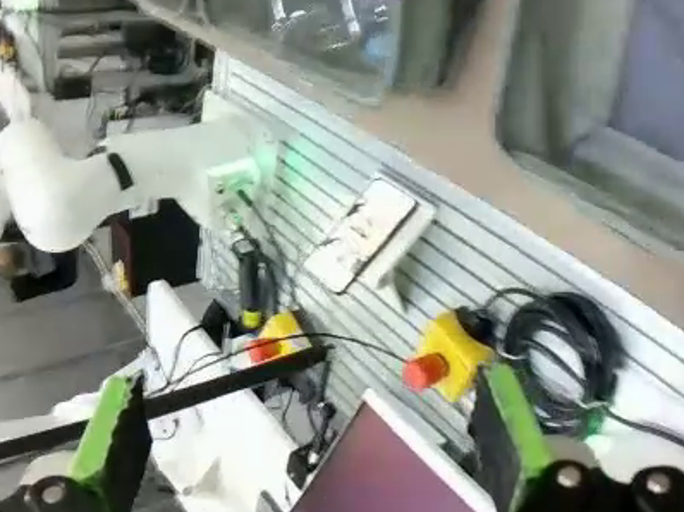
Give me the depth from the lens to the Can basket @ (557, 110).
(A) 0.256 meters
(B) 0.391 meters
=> (B) 0.391 meters
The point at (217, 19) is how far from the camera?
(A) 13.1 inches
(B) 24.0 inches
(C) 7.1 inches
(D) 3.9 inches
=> (B) 24.0 inches
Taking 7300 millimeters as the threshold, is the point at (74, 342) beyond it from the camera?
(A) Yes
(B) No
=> (B) No
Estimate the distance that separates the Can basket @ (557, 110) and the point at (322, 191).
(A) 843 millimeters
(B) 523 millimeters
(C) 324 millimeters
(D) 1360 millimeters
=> (B) 523 millimeters
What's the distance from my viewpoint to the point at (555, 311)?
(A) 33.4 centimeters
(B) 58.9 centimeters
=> (B) 58.9 centimeters
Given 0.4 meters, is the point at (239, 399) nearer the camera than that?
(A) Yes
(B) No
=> (B) No
